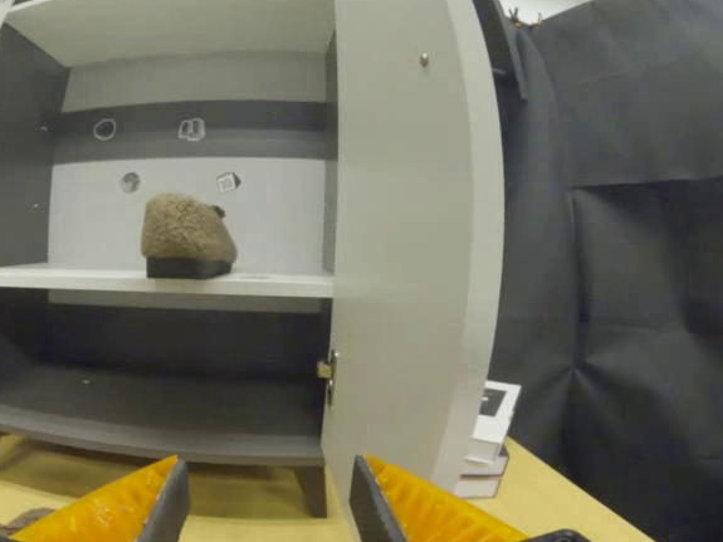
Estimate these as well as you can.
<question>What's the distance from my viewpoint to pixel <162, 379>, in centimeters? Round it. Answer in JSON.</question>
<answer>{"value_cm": 52}</answer>
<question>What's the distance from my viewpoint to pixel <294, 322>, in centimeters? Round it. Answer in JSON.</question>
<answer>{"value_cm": 62}</answer>
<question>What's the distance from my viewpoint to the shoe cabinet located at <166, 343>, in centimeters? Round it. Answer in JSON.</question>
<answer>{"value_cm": 58}</answer>
